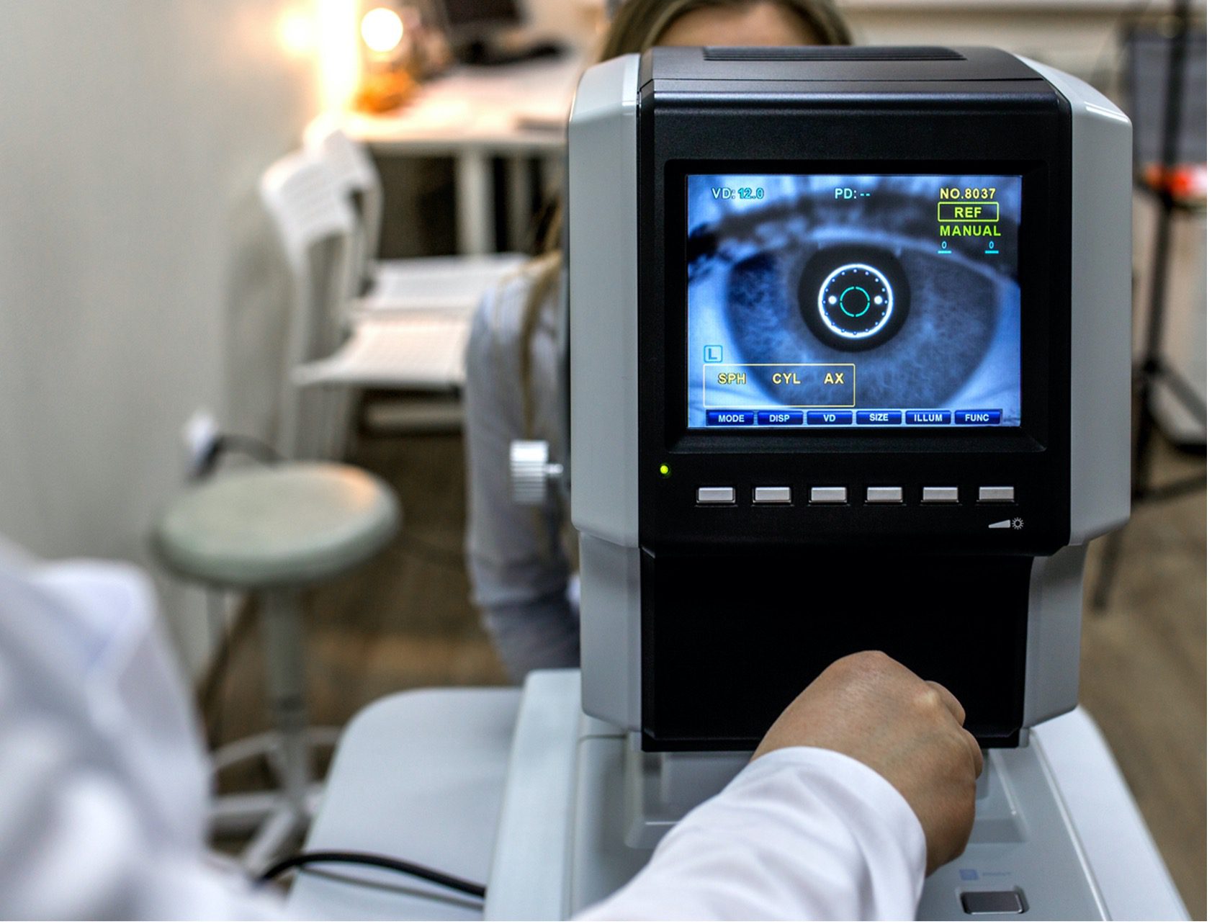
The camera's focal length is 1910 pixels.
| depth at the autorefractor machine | 72.5 cm. |
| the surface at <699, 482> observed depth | 71.8 cm. |
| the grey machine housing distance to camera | 71.3 cm. |
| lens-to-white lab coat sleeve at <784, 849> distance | 63.6 cm. |
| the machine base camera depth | 78.4 cm. |
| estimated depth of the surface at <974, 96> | 70.3 cm. |
